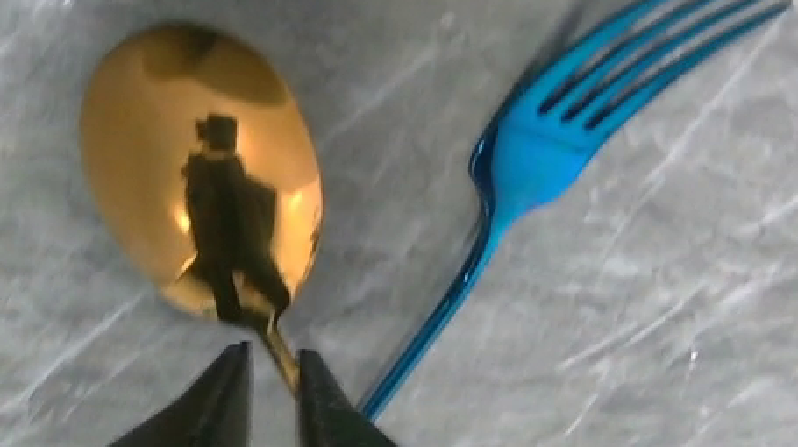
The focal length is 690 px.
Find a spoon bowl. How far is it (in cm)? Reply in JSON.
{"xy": [199, 153], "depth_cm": 11.3}
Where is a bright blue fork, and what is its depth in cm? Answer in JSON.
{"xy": [560, 114], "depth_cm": 12.9}
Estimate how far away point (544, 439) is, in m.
0.207
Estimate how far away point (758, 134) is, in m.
0.141
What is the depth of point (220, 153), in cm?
11.4
